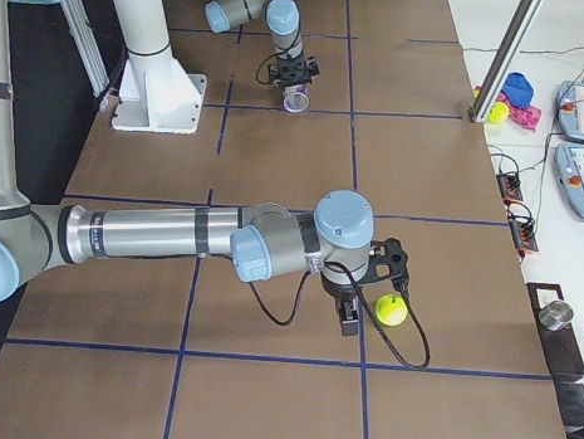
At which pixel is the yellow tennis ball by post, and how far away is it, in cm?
(499, 111), 154.4 cm
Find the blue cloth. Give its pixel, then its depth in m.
(518, 89), 1.658 m
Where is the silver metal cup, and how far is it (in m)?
(554, 315), 1.080 m
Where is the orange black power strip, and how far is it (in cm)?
(523, 229), 128.6 cm
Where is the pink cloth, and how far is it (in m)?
(529, 117), 1.571 m
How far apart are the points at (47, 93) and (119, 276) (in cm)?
58.8
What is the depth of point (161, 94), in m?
1.381
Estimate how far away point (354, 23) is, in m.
1.749
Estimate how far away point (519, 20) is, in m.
1.176
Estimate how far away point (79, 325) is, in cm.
105.7
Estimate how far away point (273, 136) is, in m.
1.402
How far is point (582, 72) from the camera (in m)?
1.715
